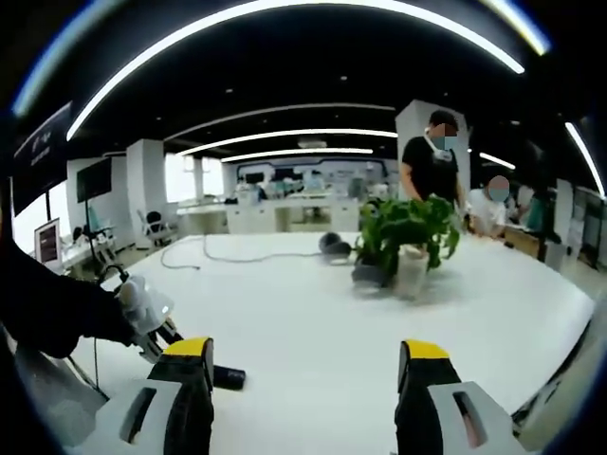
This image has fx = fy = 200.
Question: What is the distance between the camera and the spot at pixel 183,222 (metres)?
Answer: 2.8 meters

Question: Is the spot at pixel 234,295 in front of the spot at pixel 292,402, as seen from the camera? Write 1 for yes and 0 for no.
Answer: 0

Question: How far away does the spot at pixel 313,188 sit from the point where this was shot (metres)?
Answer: 5.2 meters

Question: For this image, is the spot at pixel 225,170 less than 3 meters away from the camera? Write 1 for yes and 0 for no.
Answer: 0

